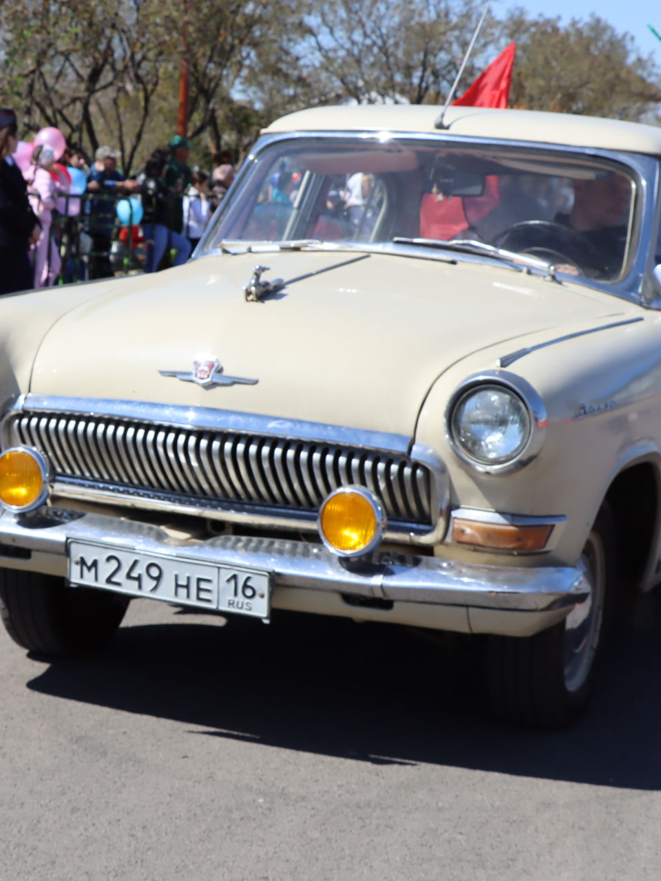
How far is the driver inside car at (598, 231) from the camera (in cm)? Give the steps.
Endpoints: (608, 173), (594, 278)
True size ≈ 35.4 cm
Size in the image = √((608 − 594)² + (278 − 173)²) = 106 px
Focal length ≈ 1470 px
Distance from the camera = focal length × true size / size in the image = 1470 × 35.4 / 106 = 490.9 cm
